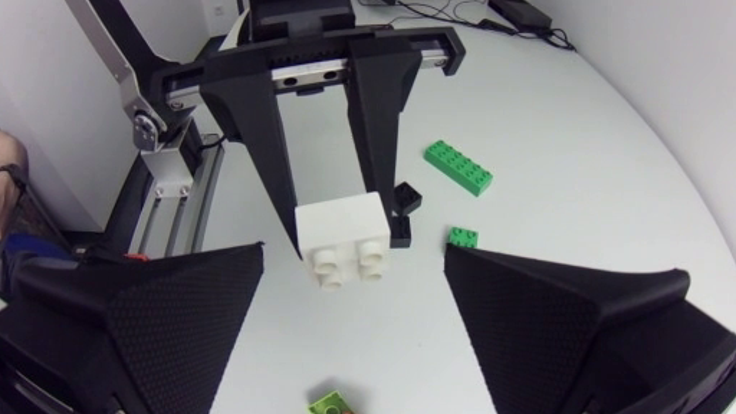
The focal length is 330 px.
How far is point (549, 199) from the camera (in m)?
0.397
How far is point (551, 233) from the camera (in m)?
0.359
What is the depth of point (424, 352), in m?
0.272
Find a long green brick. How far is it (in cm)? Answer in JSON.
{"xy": [454, 164], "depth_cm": 41.9}
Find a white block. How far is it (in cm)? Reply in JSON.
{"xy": [344, 226], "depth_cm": 11.2}
